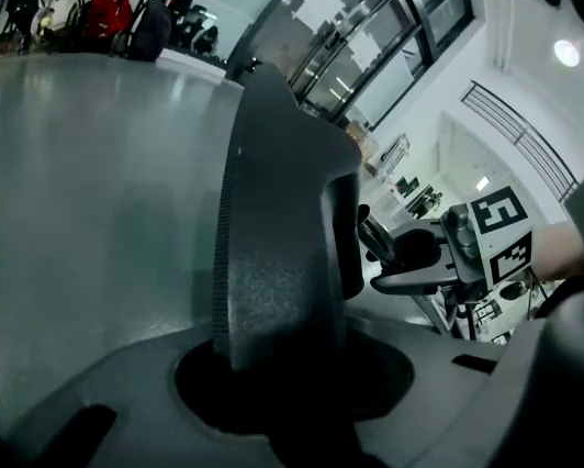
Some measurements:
The camera is separated from pixel (418,148) by 11.6ft.
The distance from the camera to pixel (400,174) is 14.0ft.
Measured from the camera, the farther of pixel (369,95) and pixel (410,145) is pixel (410,145).
The picture puts pixel (427,225) at a depth of 0.6ft.
